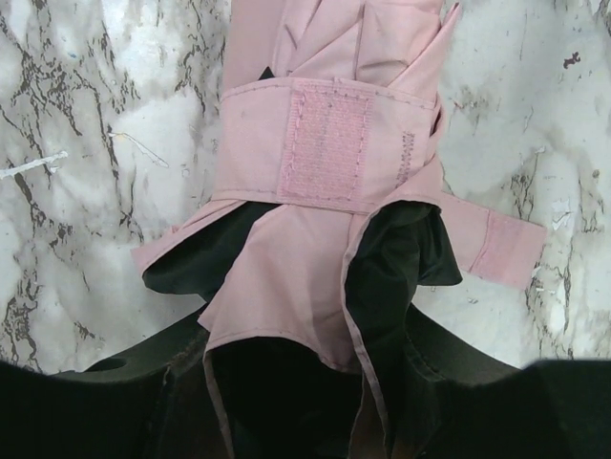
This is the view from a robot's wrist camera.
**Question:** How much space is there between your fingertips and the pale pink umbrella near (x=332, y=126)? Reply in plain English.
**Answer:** Right now, the pale pink umbrella near (x=332, y=126) is 73 mm from the gripper tips.

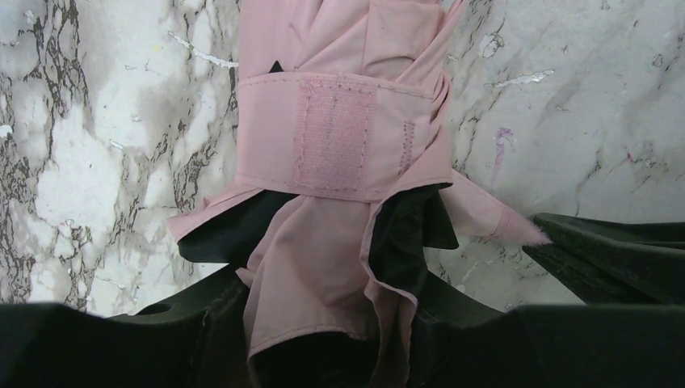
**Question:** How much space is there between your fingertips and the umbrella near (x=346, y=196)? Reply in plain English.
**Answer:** Right now, the umbrella near (x=346, y=196) is 65 mm from the gripper tips.

